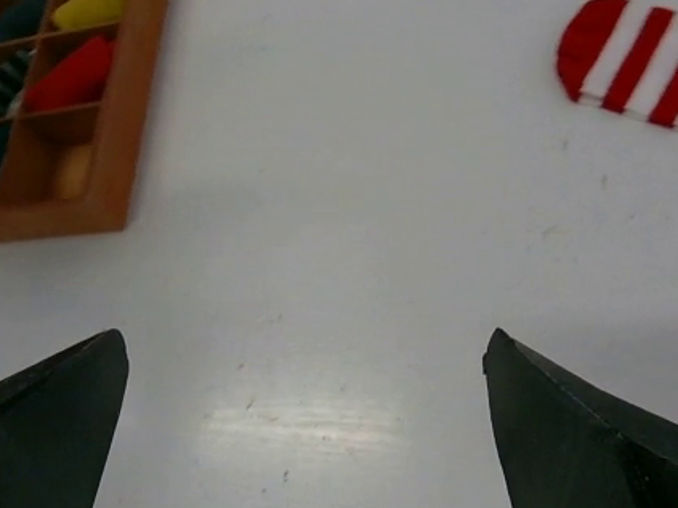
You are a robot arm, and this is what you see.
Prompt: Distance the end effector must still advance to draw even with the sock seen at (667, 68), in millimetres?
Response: Roughly 278 mm.

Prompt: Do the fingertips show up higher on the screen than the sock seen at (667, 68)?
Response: No.

